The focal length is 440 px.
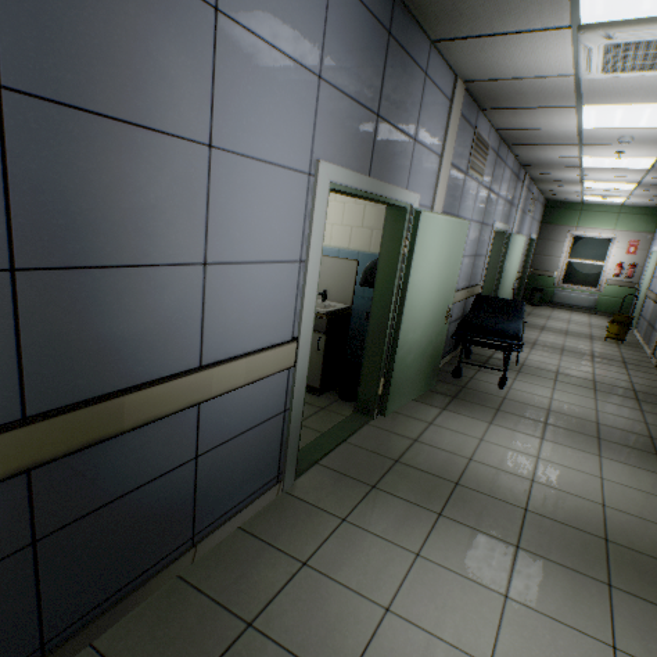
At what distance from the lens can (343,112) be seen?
9.05 feet

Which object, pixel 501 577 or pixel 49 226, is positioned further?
pixel 501 577

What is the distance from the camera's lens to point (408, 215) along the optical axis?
13.5 feet

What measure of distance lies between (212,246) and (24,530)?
1.33 m

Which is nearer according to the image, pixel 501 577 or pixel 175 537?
pixel 175 537

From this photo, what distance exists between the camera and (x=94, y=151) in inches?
56.3

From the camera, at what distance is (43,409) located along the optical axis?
4.68 feet

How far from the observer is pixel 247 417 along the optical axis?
99.6 inches

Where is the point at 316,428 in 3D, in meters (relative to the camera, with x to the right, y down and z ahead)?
(-0.12, 0.95, 4.13)

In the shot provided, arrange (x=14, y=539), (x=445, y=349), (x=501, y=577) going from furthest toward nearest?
1. (x=445, y=349)
2. (x=501, y=577)
3. (x=14, y=539)

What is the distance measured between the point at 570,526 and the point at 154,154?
11.4 ft

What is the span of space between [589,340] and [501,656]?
9.70 m

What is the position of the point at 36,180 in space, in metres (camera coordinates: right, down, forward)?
(-0.87, -0.44, 1.28)

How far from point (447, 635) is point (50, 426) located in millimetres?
2040

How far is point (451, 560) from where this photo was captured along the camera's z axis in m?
2.65

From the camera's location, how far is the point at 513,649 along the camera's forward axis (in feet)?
6.93

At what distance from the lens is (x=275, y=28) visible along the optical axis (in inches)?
81.8

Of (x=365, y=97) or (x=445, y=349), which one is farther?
(x=445, y=349)

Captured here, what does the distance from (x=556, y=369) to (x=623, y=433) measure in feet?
8.03

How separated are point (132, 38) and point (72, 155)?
1.49 ft

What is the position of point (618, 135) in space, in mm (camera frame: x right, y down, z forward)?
(3597, -2393, 5983)

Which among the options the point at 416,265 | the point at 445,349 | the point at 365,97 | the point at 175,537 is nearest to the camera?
the point at 175,537

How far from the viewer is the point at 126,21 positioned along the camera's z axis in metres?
1.45
